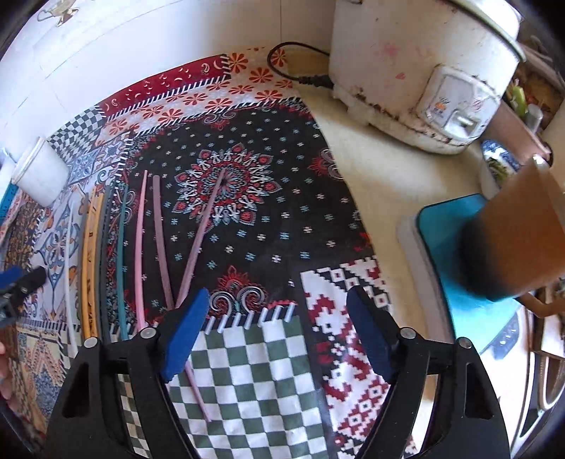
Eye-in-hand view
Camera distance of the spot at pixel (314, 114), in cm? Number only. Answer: 24.7
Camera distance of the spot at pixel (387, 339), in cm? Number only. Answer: 6.6
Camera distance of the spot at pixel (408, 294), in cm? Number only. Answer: 15.3
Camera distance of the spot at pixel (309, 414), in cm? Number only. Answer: 11.7
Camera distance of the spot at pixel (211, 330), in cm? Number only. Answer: 14.6
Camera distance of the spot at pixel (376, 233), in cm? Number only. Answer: 17.7
